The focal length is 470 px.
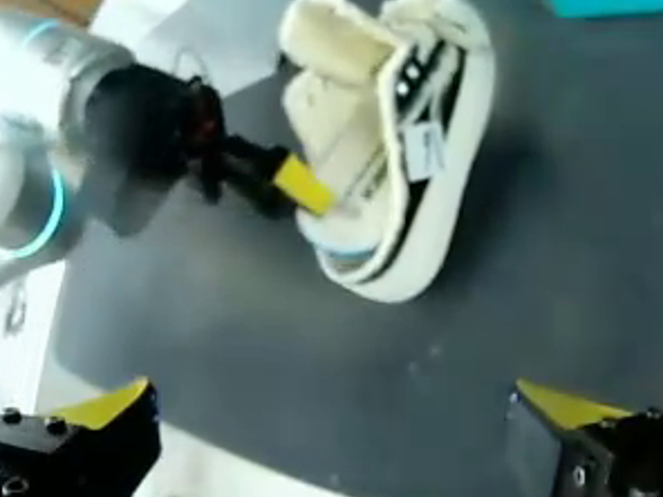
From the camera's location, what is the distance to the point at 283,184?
293mm

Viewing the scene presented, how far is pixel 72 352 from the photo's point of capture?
2.079 feet

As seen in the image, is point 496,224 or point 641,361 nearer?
point 641,361

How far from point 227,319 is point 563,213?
304 millimetres

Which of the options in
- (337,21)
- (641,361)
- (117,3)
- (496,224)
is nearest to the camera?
(641,361)

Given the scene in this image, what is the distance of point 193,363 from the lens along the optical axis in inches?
17.55

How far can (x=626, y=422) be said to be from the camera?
0.240ft

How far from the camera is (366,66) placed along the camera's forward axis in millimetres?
310

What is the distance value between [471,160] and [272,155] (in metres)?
0.140

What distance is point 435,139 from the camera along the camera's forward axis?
294 mm

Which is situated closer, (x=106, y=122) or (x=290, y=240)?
(x=106, y=122)

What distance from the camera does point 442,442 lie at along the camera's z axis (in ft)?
0.904

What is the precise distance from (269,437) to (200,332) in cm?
14.2

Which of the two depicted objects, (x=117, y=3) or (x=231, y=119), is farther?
(x=117, y=3)

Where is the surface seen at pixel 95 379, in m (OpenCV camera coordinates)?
(-0.317, 0.179, 0.566)

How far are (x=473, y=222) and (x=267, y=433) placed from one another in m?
0.228

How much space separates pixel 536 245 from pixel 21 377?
1364mm

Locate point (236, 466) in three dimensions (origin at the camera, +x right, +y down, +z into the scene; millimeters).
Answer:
(-288, 664, 1315)

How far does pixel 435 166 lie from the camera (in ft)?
0.974

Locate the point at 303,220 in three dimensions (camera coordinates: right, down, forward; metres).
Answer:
(-0.019, -0.019, 0.316)

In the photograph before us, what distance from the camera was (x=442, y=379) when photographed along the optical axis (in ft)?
0.951

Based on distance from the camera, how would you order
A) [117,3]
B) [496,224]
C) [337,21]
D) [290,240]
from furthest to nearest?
[117,3]
[290,240]
[496,224]
[337,21]

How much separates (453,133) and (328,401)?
210 mm
